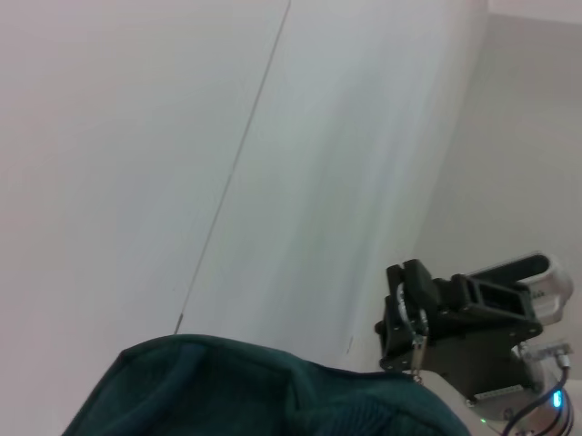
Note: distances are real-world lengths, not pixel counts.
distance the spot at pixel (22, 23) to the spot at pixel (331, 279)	68.0 cm
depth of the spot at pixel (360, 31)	81.8 cm
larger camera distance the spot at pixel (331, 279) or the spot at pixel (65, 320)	the spot at pixel (331, 279)
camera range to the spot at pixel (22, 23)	38.6 cm
